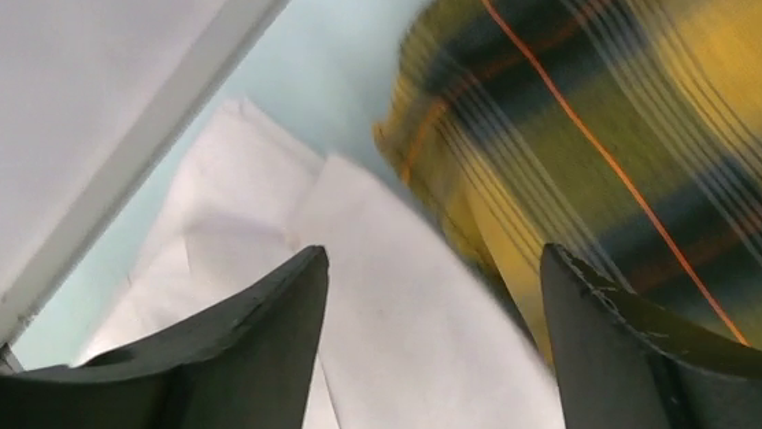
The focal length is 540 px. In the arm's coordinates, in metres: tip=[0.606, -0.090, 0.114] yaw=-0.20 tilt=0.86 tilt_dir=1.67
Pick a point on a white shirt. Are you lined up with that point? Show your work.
White shirt: at (409, 340)
Going straight down, the gripper lands at: (495, 217)
Error right in the image ~ -0.040 m
Error up in the image ~ -0.055 m
Image right, in the arm's axes = (cos(yaw), sin(yaw)) = (cos(-0.20), sin(-0.20)) = (0.980, -0.199)
Image up, in the arm's axes = (-sin(yaw), cos(yaw)) = (0.199, 0.980)
Move = error right * image right + error up * image up = -0.040 * (0.980, -0.199) + (-0.055) * (0.199, 0.980) = (-0.050, -0.046) m
Target = tip + move = (0.606, -0.090) + (-0.050, -0.046) = (0.556, -0.136) m
Length of the move = sqrt((-0.050)**2 + (-0.046)**2) = 0.068 m
Lined up (within 0.02 m)? 0.068 >= 0.02, so no
